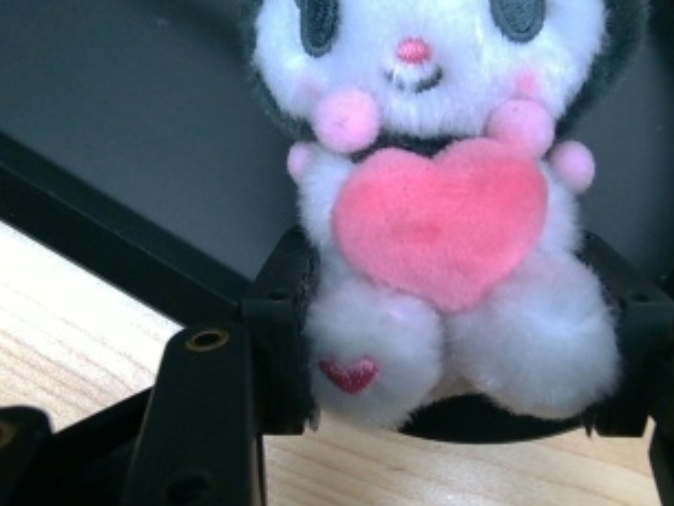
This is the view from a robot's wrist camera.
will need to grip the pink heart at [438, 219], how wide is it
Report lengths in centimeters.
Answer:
3.0cm.
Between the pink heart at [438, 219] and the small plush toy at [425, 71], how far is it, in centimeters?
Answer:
2.4cm.
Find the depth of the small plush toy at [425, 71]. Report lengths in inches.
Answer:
3.0in.
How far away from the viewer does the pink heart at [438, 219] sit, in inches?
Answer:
2.8in.
